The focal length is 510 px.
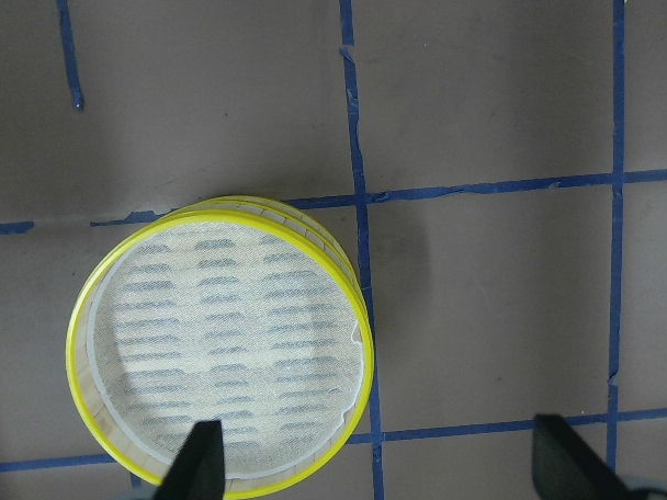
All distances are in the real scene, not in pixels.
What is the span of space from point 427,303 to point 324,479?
0.695 ft

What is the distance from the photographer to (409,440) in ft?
1.681

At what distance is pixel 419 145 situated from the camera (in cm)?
45.7

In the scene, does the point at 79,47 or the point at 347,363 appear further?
the point at 79,47

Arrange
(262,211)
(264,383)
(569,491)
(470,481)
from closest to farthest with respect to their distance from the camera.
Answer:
(569,491) < (262,211) < (264,383) < (470,481)

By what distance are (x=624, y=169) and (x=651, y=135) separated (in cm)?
3.8

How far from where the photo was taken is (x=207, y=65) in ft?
1.454

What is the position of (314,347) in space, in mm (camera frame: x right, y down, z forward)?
(-15, 77, 403)

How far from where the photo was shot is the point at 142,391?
1.349 feet

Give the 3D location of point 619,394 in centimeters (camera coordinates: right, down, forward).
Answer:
(28.6, 14.4, 50.3)

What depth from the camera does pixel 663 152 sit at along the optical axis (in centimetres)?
45.8

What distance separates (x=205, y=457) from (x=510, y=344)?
0.421 m

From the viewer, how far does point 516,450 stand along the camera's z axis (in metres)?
0.515

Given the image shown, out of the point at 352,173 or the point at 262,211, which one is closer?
the point at 262,211

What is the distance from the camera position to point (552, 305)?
48.6cm

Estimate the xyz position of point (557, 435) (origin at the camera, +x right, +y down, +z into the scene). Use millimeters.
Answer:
(58, 48, 131)

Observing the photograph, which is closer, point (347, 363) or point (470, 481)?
point (347, 363)

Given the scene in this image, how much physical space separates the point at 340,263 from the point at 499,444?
0.278 meters

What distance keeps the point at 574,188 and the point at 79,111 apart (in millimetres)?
453

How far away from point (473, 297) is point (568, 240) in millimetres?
104

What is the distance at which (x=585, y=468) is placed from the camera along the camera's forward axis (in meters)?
0.116

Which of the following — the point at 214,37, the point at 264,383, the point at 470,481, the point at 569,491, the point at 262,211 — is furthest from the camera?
the point at 470,481

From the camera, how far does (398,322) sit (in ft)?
1.604
